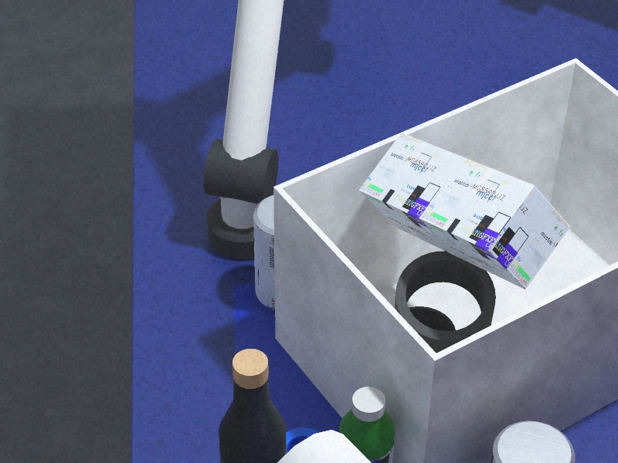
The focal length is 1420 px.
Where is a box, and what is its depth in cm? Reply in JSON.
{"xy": [466, 209], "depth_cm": 128.8}
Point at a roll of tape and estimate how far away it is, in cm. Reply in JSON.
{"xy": [449, 272], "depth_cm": 139.1}
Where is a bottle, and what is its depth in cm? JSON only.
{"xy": [370, 426], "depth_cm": 128.2}
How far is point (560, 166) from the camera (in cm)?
160.4
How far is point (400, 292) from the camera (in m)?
1.352
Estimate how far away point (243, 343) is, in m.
1.511
